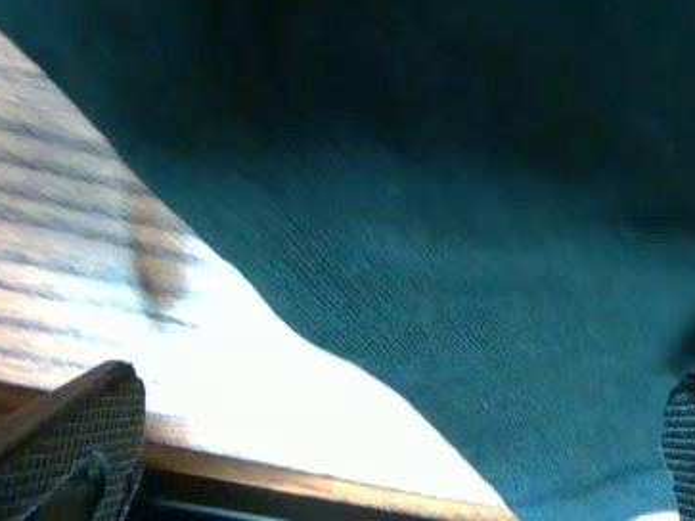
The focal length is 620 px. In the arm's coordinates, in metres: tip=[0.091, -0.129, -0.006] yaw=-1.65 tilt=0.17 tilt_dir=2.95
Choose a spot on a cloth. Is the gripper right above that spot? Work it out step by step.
Cloth: pixel (561, 92)
Going straight down, the gripper lands at: (404, 347)
Error right in the image ≈ 0.019 m
Error up in the image ≈ 0.048 m
Image right, in the arm's axes = (cos(yaw), sin(yaw)) = (cos(-1.65), sin(-1.65)) = (-0.079, -0.997)
Image up, in the arm's axes = (-sin(yaw), cos(yaw)) = (0.997, -0.079)
Move = error right * image right + error up * image up = 0.019 * (-0.079, -0.997) + 0.048 * (0.997, -0.079) = (0.046, -0.023) m
Goal = tip + move = (0.091, -0.129) + (0.046, -0.023) = (0.137, -0.152) m
Distance to move = sqrt(0.046^2 + (-0.023)^2) = 0.051 m
Lined up (within 0.02 m)? 0.051 >= 0.02, so no
